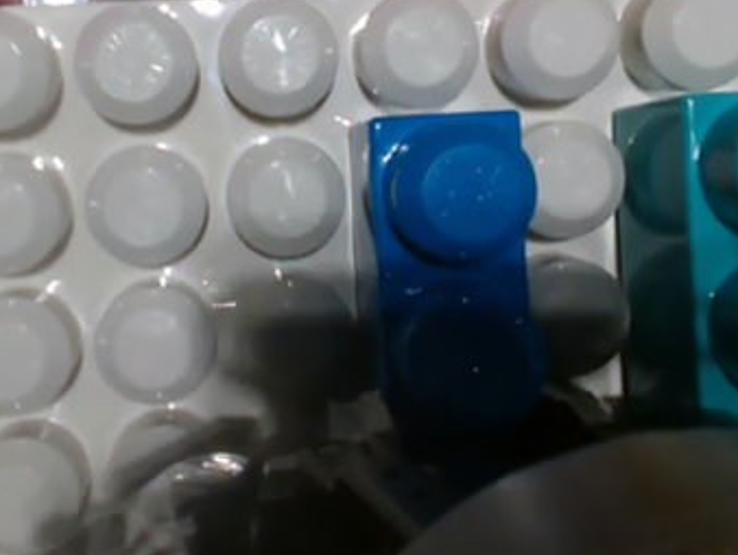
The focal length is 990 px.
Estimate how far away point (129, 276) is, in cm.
23.0
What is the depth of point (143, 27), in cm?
22.0
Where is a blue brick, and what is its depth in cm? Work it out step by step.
Location: (450, 269)
Edge pixels: (443, 114), (461, 434)
Size in pixels = √((461 − 443)² + (434 − 114)²) = 321 px
Actual size ≈ 6.0 cm
Depth = focal length × actual size / size in pixels = 990 × 6.0 / 321 = 18.5 cm
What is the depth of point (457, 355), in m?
0.182
